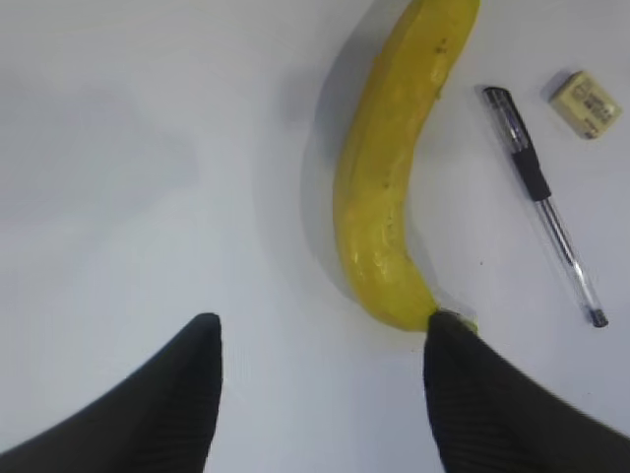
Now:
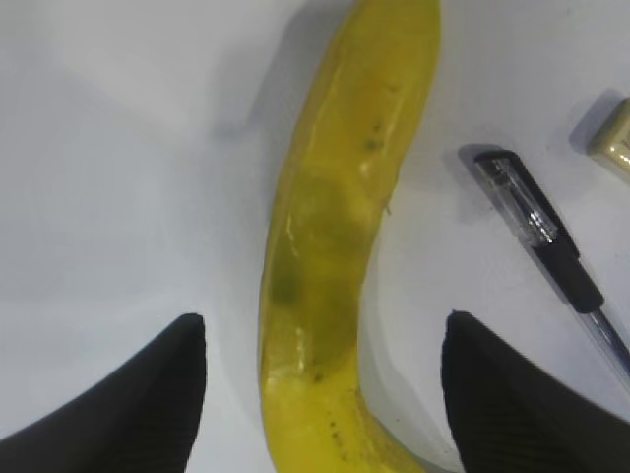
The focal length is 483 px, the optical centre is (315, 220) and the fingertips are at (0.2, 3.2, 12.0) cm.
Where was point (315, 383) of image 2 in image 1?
[384, 188]
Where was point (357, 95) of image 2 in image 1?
[434, 20]
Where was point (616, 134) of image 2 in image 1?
[568, 89]
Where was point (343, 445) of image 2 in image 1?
[392, 235]
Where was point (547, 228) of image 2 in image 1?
[522, 141]
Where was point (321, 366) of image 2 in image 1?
[390, 177]
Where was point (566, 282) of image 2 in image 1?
[528, 179]
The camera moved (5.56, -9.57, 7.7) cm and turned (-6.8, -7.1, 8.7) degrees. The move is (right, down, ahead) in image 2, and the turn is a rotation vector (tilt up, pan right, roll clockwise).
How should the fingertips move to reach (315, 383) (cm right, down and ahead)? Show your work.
Match in image 1: (384, 188)
Lens distortion: small
Corrected for the turn = (384, 188) rotated by (6.8, 7.1, -8.7) degrees = (438, 113)
Parallax in y = 113 − 383 = -270 px
Pixels from centre = 113 − 220 = -107 px
Depth = (focal length × move down − pixels from centre × move ahead) ÷ parallax = (483 × (-9.57) − (-107) × 7.7) ÷ (-270) = (-4622.31 − (-823.9)) ÷ (-270) = -3798.41 ÷ (-270) = 14.1 cm
Right of the camera = (x − centre x) × depth ÷ focal length = (315 − 315) × 14.1 ÷ 483 = 0.0 cm
Down from the camera = (y − centre y) × depth ÷ focal length = (383 − 220) × 14.1 ÷ 483 = 4.8 cm
From the fingertips = (right, down, depth) − fingertips = (0.0, 4.8, 14.1) − (0.2, 3.2, 12.0) = (-0.2, 1.6, 2.1) cm
Would closing now pinch that exact spot? no
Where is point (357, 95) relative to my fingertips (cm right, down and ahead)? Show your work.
Match in image 1: (434, 20)
Lens distortion: small
Corrected for the turn = (434, 20) rotated by (6.8, 7.1, -8.7) degrees = (469, -83)
Parallax in y = -83 − 95 = -178 px
Pixels from centre = -83 − 220 = -303 px
Depth = (focal length × move down − pixels from centre × move ahead) ÷ parallax = (483 × (-9.57) − (-303) × 7.7) ÷ (-178) = (-4622.31 − (-2333.1)) ÷ (-178) = -2289.21 ÷ (-178) = 12.9 cm
Right of the camera = (x − centre x) × depth ÷ focal length = (357 − 315) × 12.9 ÷ 483 = 1.1 cm
Down from the camera = (y − centre y) × depth ÷ focal length = (95 − 220) × 12.9 ÷ 483 = -3.3 cm
From the fingertips = (right, down, depth) − fingertips = (1.1, -3.3, 12.9) − (0.2, 3.2, 12.0) = (0.9, -6.5, 0.9) cm
Would closing now pinch that exact spot? no
